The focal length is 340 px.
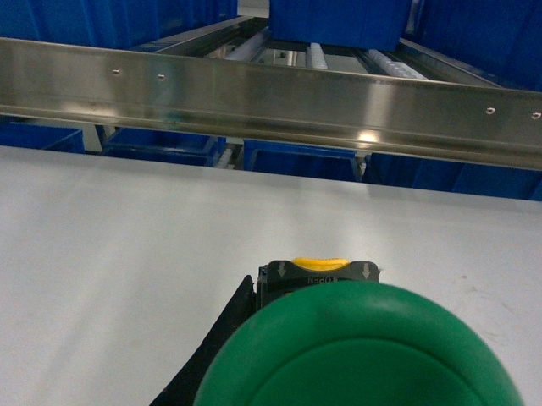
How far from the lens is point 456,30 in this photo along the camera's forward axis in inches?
27.64

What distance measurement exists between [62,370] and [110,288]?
88 millimetres

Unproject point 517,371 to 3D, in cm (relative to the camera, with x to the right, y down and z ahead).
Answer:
(23.1, 15.6, 33.5)

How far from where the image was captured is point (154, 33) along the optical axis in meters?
0.507

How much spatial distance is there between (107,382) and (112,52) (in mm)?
354

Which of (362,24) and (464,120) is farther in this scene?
(362,24)

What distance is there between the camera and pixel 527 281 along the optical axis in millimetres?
423

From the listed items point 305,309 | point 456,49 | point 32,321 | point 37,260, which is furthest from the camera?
point 456,49

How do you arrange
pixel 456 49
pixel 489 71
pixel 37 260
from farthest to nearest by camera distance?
pixel 456 49
pixel 489 71
pixel 37 260

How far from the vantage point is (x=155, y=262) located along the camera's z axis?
394 millimetres

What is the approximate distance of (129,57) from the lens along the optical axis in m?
0.403

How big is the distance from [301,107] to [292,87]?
2.8 cm

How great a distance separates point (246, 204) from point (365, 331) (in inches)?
16.52

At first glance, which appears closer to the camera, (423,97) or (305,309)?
(305,309)

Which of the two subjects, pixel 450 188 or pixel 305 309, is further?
pixel 450 188

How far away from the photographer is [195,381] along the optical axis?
3.09 inches

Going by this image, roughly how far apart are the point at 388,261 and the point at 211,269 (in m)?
0.215

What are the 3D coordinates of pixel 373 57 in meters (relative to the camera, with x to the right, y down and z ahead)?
(0.208, -0.337, 0.752)

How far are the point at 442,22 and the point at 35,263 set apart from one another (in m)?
0.884

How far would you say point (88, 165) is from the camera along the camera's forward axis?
0.521m

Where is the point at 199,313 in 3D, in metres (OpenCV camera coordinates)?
(-0.081, 0.105, 0.350)

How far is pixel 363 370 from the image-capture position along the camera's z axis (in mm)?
65

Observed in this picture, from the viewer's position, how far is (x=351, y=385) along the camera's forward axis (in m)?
0.064
